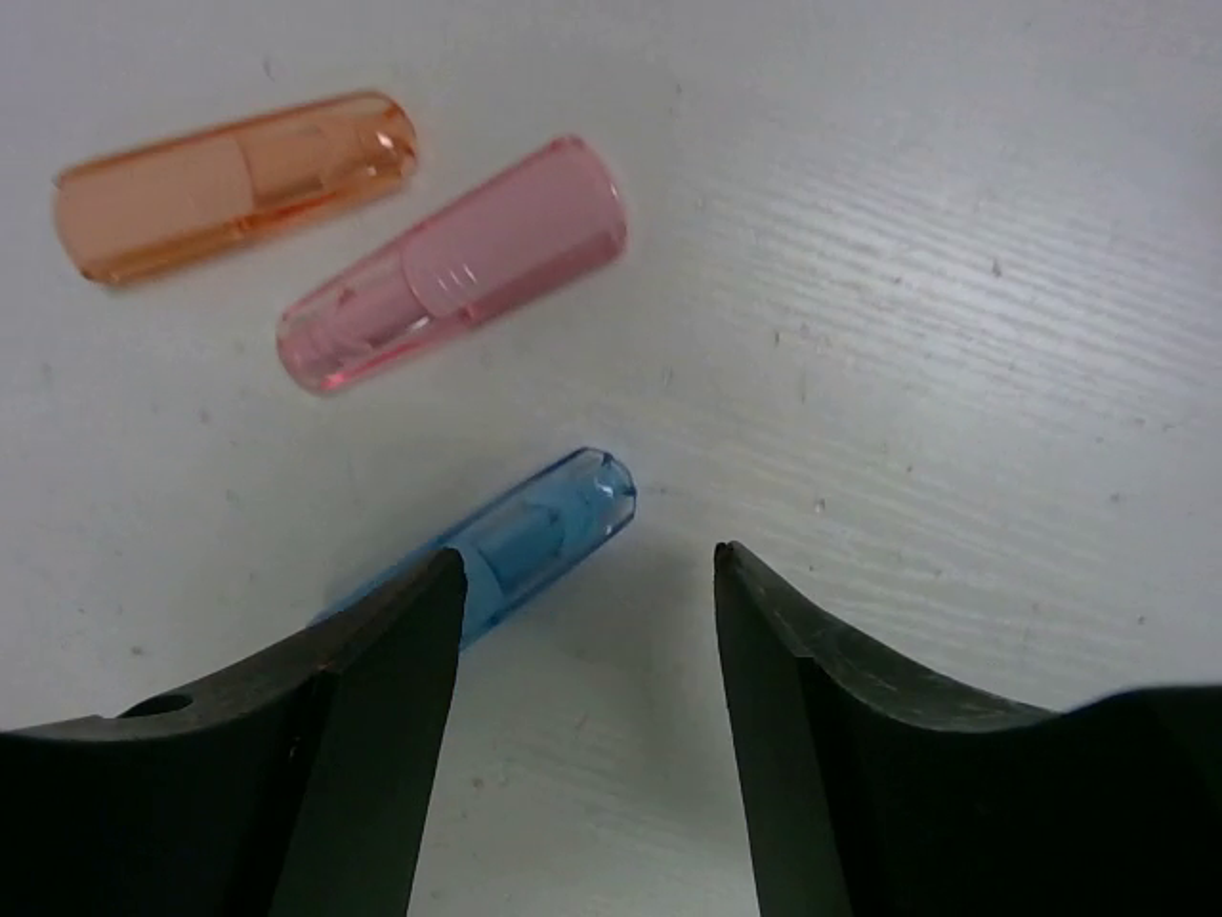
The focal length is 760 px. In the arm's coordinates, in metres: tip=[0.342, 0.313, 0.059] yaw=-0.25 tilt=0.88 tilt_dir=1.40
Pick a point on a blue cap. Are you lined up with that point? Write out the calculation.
Blue cap: pixel (537, 537)
Going straight down, the gripper lands at: (602, 549)
Error right in the picture ~ -0.014 m
Error up in the picture ~ 0.004 m
Picture right, in the arm's axes = (cos(yaw), sin(yaw)) = (cos(-0.25), sin(-0.25)) = (0.969, -0.247)
Picture up, in the arm's axes = (-sin(yaw), cos(yaw)) = (0.247, 0.969)
Move = error right * picture right + error up * picture up = -0.014 * (0.969, -0.247) + 0.004 * (0.247, 0.969) = (-0.013, 0.007) m
New position = tip + move = (0.342, 0.313) + (-0.013, 0.007) = (0.329, 0.320) m
Distance to move = sqrt((-0.013)**2 + 0.007**2) = 0.015 m
Lined up (within 0.02 m)? 0.015 < 0.02, so yes
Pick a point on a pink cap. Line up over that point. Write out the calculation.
Pink cap: pixel (461, 258)
Going straight down, the gripper lands at: (602, 549)
Error right in the picture ~ -0.029 m
Error up in the picture ~ 0.064 m
Picture right, in the arm's axes = (cos(yaw), sin(yaw)) = (cos(-0.25), sin(-0.25)) = (0.969, -0.247)
Picture up, in the arm's axes = (-sin(yaw), cos(yaw)) = (0.247, 0.969)
Move = error right * picture right + error up * picture up = -0.029 * (0.969, -0.247) + 0.064 * (0.247, 0.969) = (-0.012, 0.069) m
New position = tip + move = (0.342, 0.313) + (-0.012, 0.069) = (0.330, 0.382) m
Distance to move = sqrt((-0.012)**2 + 0.069**2) = 0.070 m
Lined up already (within 0.02 m)? 0.070 >= 0.02, so no
